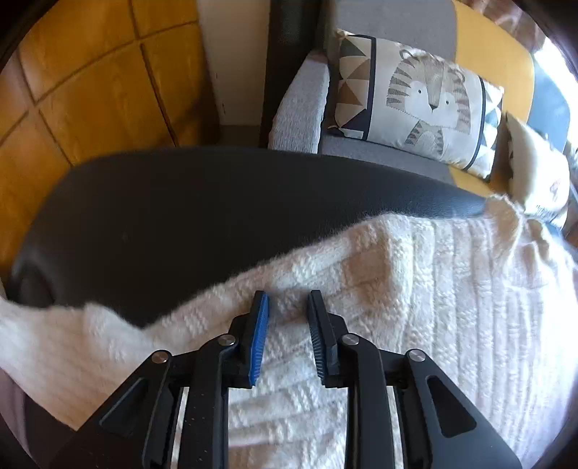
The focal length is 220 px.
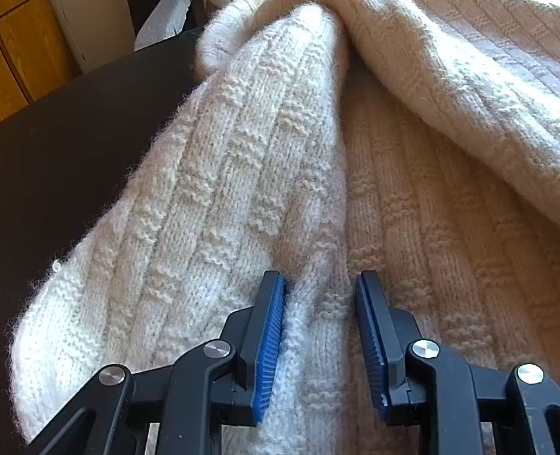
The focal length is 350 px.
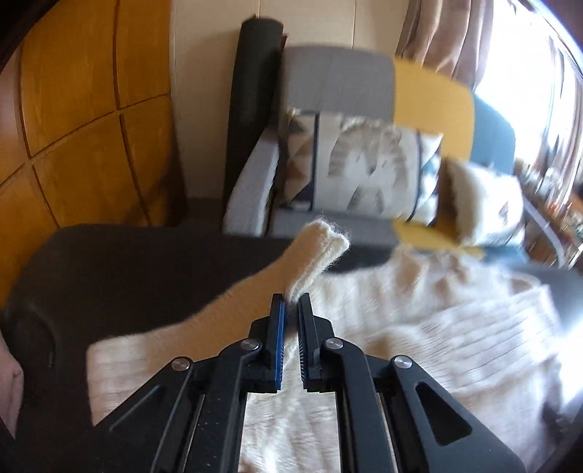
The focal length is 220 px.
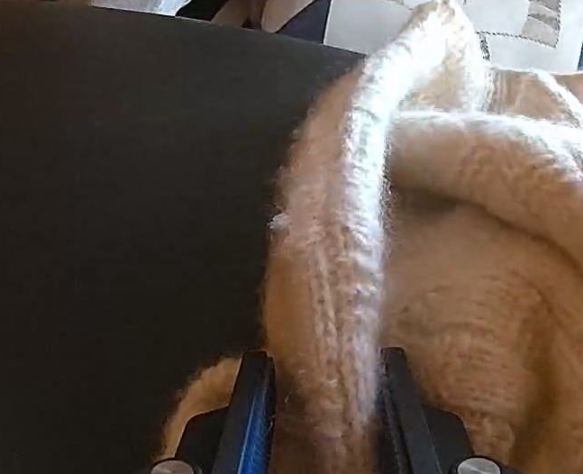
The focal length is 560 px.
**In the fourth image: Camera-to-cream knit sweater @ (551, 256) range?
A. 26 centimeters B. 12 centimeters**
B

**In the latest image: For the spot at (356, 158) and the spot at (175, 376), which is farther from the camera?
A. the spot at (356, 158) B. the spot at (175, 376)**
B

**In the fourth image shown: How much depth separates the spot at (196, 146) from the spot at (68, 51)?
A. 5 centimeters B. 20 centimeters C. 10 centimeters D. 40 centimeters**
A

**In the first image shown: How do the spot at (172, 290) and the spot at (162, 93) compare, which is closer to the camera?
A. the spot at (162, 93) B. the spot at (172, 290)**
B

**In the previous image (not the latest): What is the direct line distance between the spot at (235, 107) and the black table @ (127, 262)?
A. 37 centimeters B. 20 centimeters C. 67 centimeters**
C

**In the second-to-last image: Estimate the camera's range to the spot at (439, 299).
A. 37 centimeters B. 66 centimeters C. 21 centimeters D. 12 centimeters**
C

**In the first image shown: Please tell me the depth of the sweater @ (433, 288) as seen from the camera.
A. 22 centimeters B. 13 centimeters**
B

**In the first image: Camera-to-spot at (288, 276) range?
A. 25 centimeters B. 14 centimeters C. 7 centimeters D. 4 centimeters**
B

